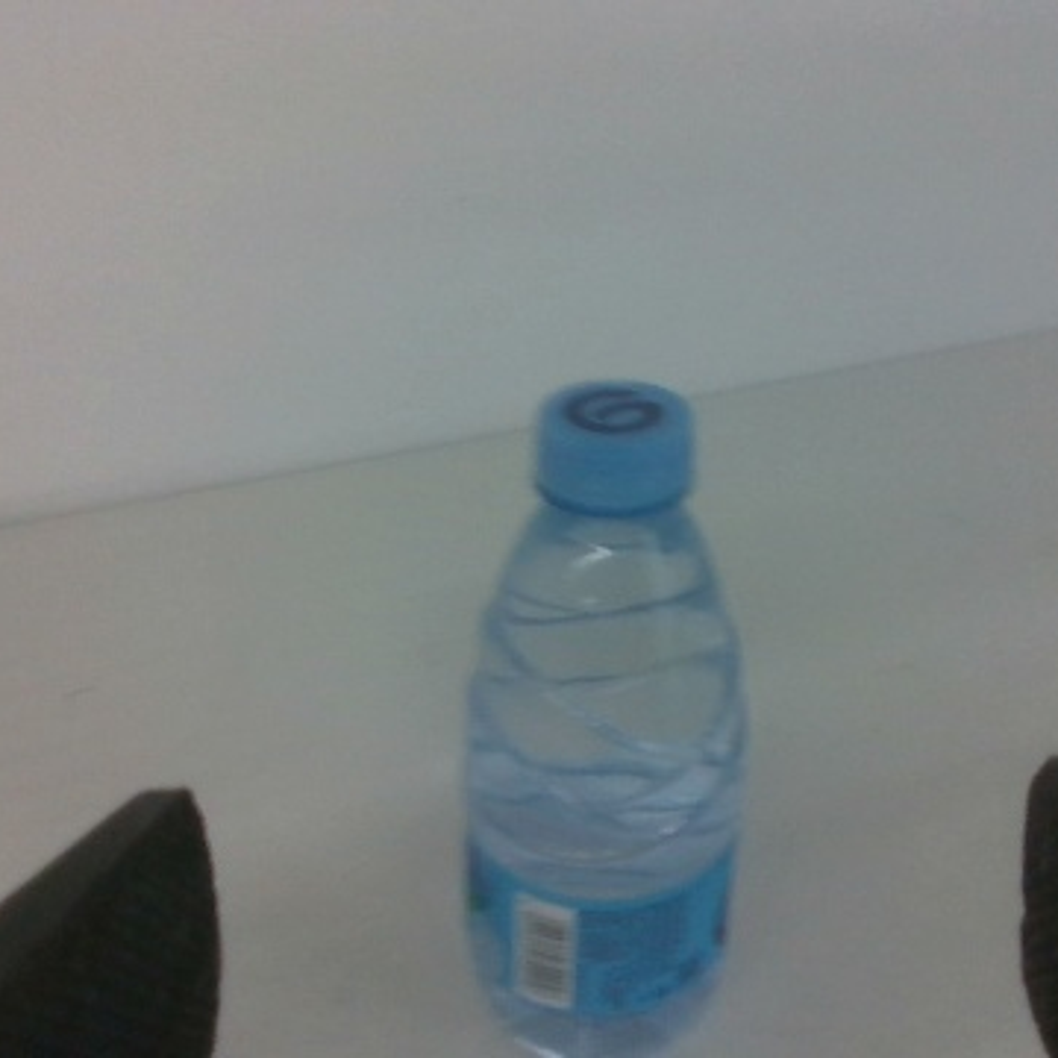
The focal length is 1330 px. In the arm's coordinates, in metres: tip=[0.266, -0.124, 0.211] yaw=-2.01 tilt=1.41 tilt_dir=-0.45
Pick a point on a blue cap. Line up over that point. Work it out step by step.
Blue cap: at (615, 424)
Going straight down, the gripper lands: below the image
Offset right in the image ≈ 0.004 m
Offset up in the image ≈ 0.148 m
Image right, in the arm's axes = (cos(yaw), sin(yaw)) = (cos(-2.01), sin(-2.01)) = (-0.425, -0.905)
Image up, in the arm's axes = (-sin(yaw), cos(yaw)) = (0.905, -0.425)
Move = offset right × image right + offset up × image up = 0.004 × (-0.425, -0.905) + 0.148 × (0.905, -0.425) = (0.132, -0.067) m
Target = tip + move = (0.266, -0.124) + (0.132, -0.067) = (0.398, -0.191) m
Distance to move = √(0.132² + (-0.067)²) = 0.148 m
Lined up before moving (within 0.02 m)? 0.148 ≥ 0.02, so no
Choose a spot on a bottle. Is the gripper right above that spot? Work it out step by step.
Bottle: at (606, 718)
Going straight down, the gripper lands: below the image
Offset right in the image ≈ 0.006 m
Offset up in the image ≈ 0.131 m
Image right, in the arm's axes = (cos(yaw), sin(yaw)) = (cos(-2.01), sin(-2.01)) = (-0.425, -0.905)
Image up, in the arm's axes = (-sin(yaw), cos(yaw)) = (0.905, -0.425)
Move = offset right × image right + offset up × image up = 0.006 × (-0.425, -0.905) + 0.131 × (0.905, -0.425) = (0.116, -0.061) m
Target = tip + move = (0.266, -0.124) + (0.116, -0.061) = (0.382, -0.185) m
Distance to move = √(0.116² + (-0.061)²) = 0.131 m
Lined up (within 0.02 m)? 0.131 ≥ 0.02, so no
